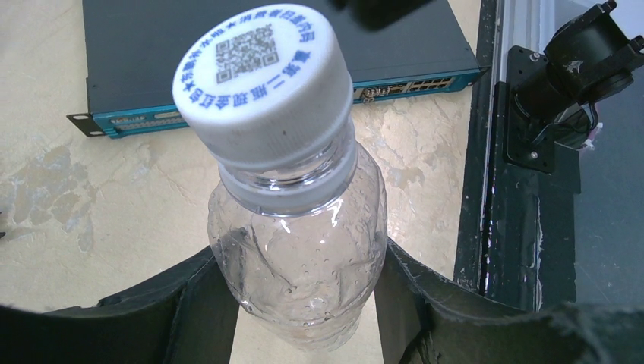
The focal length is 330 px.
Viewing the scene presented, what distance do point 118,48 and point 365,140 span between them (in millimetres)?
282

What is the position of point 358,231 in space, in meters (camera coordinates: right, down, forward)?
(0.009, 0.013, 0.089)

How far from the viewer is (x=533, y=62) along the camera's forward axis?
48.7 centimetres

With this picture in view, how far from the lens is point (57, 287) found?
29.0 centimetres

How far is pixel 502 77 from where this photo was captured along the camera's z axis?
0.478 metres

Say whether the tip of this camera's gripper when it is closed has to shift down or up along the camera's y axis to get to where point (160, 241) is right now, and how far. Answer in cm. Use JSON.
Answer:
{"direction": "down", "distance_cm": 3.2}

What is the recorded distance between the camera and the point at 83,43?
0.373m

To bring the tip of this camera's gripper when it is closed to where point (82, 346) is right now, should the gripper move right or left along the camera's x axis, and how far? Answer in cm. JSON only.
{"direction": "left", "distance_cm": 3.0}

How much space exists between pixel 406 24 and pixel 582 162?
30.7 cm

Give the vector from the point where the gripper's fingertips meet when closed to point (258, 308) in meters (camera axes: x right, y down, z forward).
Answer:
(-0.013, 0.013, -0.050)

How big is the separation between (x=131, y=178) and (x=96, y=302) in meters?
0.120

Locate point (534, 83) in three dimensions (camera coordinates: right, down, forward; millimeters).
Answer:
(271, -131, 422)

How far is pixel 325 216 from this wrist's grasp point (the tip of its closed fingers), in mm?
70

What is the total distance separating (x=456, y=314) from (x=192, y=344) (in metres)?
0.067

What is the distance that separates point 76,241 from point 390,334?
327 millimetres

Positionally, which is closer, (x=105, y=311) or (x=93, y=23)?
(x=105, y=311)

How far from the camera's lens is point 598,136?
471 millimetres

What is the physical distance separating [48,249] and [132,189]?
87mm

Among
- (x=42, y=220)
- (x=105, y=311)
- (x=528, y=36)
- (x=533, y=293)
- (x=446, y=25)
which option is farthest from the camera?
(x=528, y=36)

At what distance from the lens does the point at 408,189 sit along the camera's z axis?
390 mm

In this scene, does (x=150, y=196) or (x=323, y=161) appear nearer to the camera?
(x=323, y=161)

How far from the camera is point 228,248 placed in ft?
0.304

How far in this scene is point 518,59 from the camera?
487 mm

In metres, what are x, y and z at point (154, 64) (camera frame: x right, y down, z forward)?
(-0.176, -0.122, 0.333)

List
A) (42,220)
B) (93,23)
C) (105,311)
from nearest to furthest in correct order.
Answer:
(105,311)
(42,220)
(93,23)

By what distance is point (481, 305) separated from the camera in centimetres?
6.9
